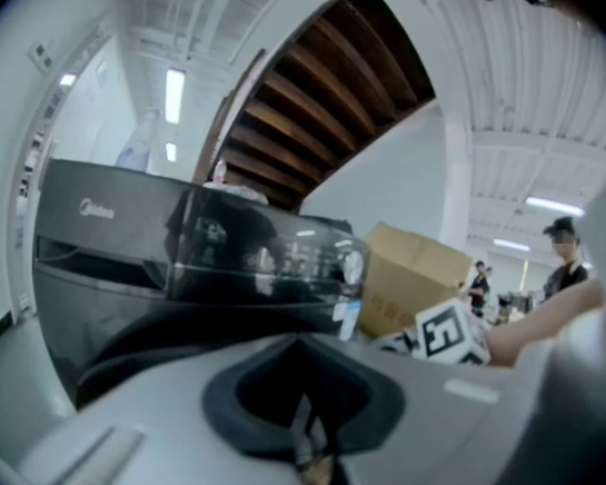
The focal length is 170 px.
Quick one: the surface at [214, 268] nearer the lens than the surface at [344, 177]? yes
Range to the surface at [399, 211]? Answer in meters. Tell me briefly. Depth: 1.43 meters.
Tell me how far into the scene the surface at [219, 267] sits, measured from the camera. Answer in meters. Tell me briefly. Roughly 0.18 meters.
